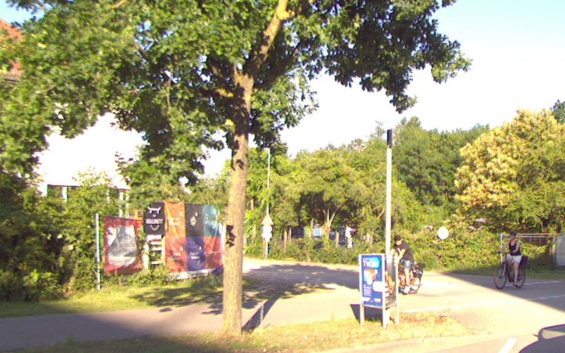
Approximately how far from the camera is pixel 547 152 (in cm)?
3214

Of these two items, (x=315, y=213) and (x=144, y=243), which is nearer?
(x=144, y=243)

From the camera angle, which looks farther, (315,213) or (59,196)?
(315,213)

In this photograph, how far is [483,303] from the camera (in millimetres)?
13788

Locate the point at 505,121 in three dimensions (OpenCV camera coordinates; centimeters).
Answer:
(1351, -318, 3727)

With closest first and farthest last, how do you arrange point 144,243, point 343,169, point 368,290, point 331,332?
point 331,332 < point 368,290 < point 144,243 < point 343,169

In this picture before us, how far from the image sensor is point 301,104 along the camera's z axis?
29.0 ft

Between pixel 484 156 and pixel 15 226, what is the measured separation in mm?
30302

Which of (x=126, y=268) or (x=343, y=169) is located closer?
(x=126, y=268)

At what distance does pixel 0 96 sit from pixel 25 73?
36 cm

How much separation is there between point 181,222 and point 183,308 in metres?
8.93

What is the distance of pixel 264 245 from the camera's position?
4471 cm

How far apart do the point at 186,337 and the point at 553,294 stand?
11.9 m

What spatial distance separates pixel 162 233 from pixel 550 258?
21957mm

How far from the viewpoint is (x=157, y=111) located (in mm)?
8202

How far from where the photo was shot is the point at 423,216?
45.0m

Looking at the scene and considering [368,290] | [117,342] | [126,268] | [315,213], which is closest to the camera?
[117,342]

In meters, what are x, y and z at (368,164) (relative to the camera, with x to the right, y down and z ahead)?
(5.69, -0.71, 40.71)

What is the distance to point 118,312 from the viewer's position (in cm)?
1158

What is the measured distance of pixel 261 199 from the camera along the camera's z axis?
4394 cm

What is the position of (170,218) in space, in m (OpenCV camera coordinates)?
(-3.61, 1.32, 20.40)

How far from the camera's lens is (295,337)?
339 inches

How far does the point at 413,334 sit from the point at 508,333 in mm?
2161
